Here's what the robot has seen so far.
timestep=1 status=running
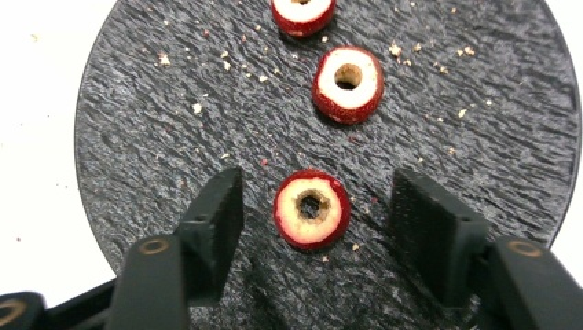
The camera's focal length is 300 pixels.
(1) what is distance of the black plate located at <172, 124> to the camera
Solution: 0.143 meters
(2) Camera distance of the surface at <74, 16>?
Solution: 0.172 meters
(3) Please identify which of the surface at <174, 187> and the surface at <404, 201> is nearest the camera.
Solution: the surface at <404, 201>
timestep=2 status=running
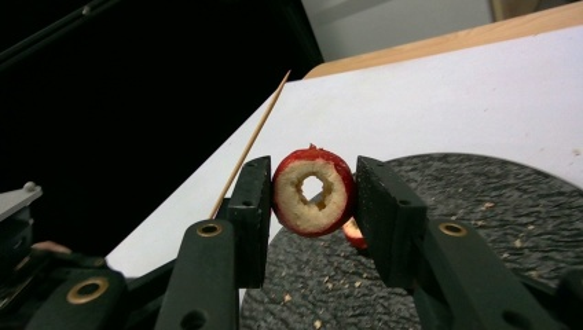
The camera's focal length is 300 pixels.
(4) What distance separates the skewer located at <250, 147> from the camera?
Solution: 0.465 meters
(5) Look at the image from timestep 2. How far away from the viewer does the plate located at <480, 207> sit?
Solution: 0.176 meters
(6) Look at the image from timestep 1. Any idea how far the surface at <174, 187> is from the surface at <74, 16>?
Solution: 0.125 meters
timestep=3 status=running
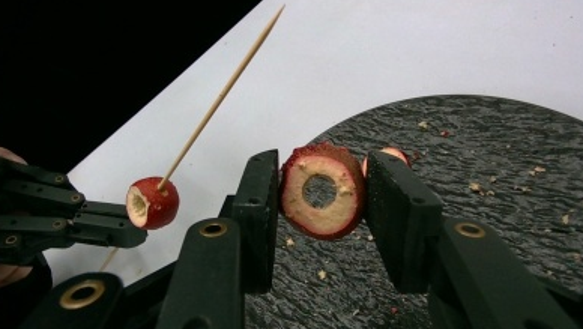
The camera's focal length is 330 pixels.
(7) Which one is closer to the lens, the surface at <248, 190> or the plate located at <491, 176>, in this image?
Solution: the surface at <248, 190>
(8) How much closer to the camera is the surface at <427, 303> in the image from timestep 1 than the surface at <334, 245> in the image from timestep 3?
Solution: 0.077 meters
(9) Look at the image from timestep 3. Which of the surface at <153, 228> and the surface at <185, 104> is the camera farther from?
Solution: the surface at <185, 104>
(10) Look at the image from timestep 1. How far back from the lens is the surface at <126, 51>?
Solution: 0.142 meters
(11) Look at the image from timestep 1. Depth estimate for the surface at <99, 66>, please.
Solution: 0.140 meters
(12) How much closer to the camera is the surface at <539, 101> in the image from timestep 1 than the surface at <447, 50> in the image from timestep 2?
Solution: 0.271 meters
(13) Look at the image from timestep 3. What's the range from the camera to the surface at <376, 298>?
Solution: 0.164 meters
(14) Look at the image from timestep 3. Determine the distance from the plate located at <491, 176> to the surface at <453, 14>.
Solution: 0.183 meters
